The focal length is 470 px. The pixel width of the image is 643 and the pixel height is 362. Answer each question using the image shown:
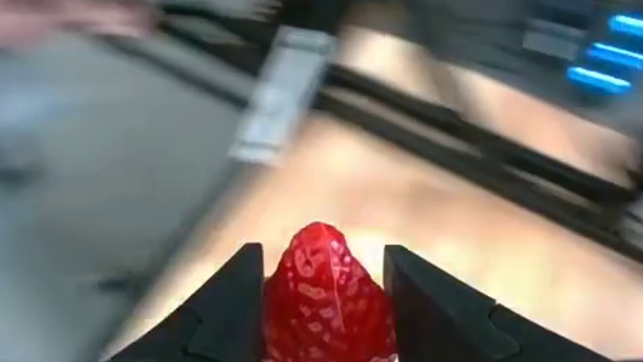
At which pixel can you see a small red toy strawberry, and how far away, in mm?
(327,315), 93 mm

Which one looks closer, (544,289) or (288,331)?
(288,331)

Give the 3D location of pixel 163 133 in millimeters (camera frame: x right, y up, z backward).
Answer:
(-181, 54, -522)

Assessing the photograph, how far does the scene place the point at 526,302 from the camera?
1.531 ft

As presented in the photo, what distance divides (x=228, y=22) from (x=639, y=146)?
0.494 m

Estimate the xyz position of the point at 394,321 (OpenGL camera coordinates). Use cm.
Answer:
(1.5, -2.9, -9.8)

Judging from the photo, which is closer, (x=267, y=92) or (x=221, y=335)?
(x=221, y=335)

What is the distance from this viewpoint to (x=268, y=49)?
60.3 centimetres

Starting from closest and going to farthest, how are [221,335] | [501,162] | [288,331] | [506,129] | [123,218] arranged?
[221,335], [288,331], [123,218], [501,162], [506,129]

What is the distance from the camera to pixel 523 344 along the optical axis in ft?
0.210

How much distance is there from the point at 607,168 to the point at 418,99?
0.803ft

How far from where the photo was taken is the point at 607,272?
0.501 metres

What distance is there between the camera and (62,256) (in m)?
0.428

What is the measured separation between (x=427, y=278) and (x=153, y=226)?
0.414m

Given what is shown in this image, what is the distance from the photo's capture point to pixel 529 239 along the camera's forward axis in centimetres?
51.1

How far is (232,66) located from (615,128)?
1.666 feet

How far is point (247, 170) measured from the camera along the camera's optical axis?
19.94 inches

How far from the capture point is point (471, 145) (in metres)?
0.556
